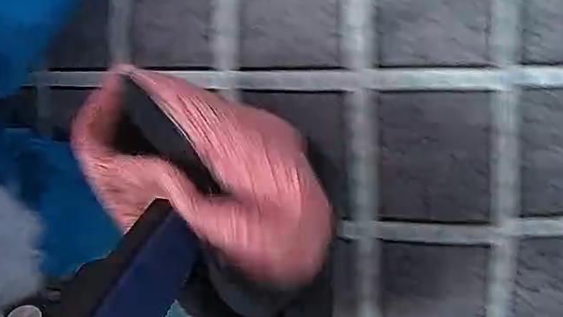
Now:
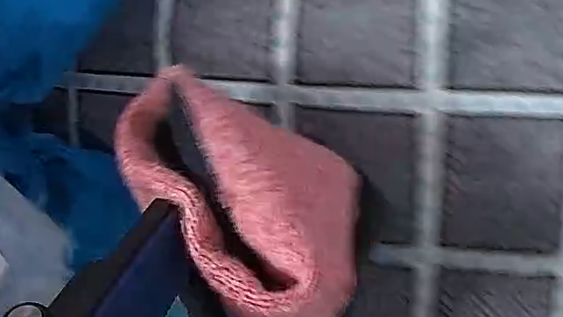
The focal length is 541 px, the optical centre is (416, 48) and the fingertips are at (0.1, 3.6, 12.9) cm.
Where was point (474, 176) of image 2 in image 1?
[404, 151]
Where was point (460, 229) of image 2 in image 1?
[396, 203]
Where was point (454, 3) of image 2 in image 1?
out of view
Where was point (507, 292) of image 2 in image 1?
[445, 263]
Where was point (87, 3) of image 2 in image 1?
[48, 6]
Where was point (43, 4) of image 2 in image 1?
[9, 10]
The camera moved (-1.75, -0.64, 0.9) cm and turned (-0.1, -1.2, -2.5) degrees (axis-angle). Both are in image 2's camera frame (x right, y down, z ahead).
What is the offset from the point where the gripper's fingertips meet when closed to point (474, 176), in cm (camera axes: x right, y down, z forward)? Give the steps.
Same point in image 1: (404, 151)
Lens distortion: small
With the camera's turn undone = (404, 151) rotated by (0.1, 1.2, 2.5) degrees = (411, 150)
Parallax in x = 411 - 474 = -63 px
Pixels from centre = 411 - 416 = -5 px
Depth = (focal length · move right - pixels from centre · move ahead) / parallax = (541 · (-1.75) - (-5) · 0.9) / (-63) = (-946.75 - (-4.5)) / (-63) = -942.25 / (-63) = 15.0 cm
Right of the camera = (x - centre x) · depth / focal length = (474 - 416) · 15.0 / 541 = 1.6 cm
Down from the camera = (y - centre y) · depth / focal length = (176 - 48) · 15.0 / 541 = 3.5 cm
From the fingertips = (right, down, depth) - fingertips = (1.6, 3.5, 15.0) - (0.1, 3.6, 12.9) = (1.5, -0.1, 2.1) cm
Is that point where the fingertips would close? no
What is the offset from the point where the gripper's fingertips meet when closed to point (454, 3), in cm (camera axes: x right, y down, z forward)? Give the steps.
Same point in image 1: out of view, so can't triangulate
Depth ≈ 14.5 cm
Right of the camera = (x - centre x) · depth / focal length = (454 - 416) · 14.5 / 541 = 1.0 cm
Down from the camera = (y - centre y) · depth / focal length = (3 - 48) · 14.5 / 541 = -1.2 cm
From the fingertips = (right, down, depth) - fingertips = (1.0, -1.2, 14.5) - (0.1, 3.6, 12.9) = (0.9, -4.8, 1.6) cm
Is that point where the fingertips would close? no
